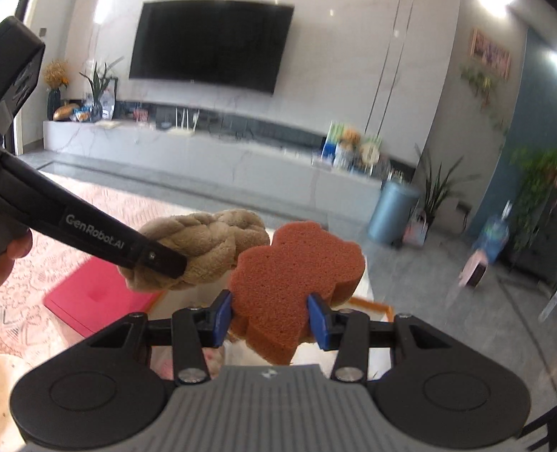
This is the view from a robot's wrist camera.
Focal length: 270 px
what depth is point (340, 22) at
I need it in cm. Reply in plain English.
Answer: The distance from the camera to point (340, 22) comes out to 140 centimeters.
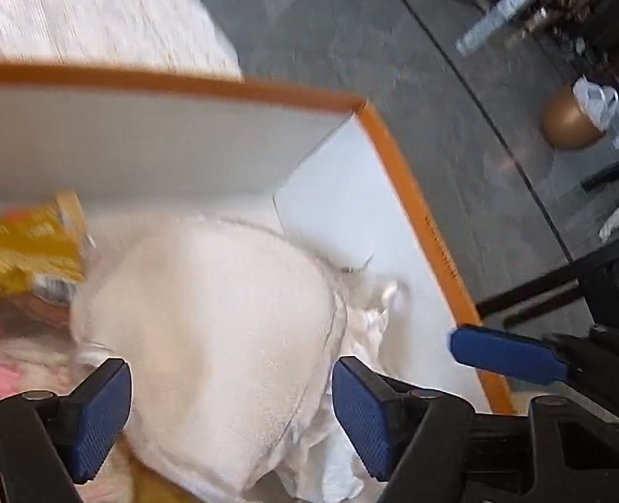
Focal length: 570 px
what depth is point (535, 264) at
I need it in cm. Reply in plain English.
Answer: The distance from the camera to point (535, 264) comes out to 164 centimeters.
